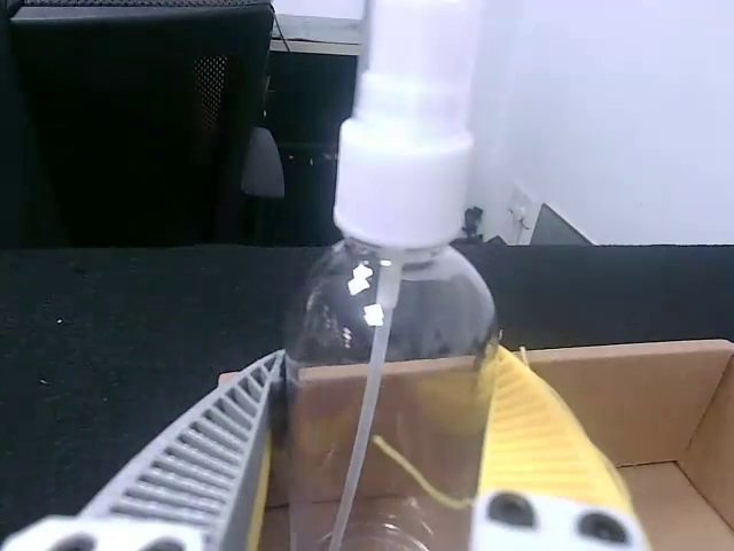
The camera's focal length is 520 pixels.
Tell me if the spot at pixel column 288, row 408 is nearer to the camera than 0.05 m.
No.
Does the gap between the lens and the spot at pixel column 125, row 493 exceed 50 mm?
Yes.
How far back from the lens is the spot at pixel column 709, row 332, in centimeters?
28.0
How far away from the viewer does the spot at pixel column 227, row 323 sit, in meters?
0.240
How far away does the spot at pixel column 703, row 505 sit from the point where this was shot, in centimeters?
18.1
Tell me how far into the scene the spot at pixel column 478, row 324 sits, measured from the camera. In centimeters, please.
10.1
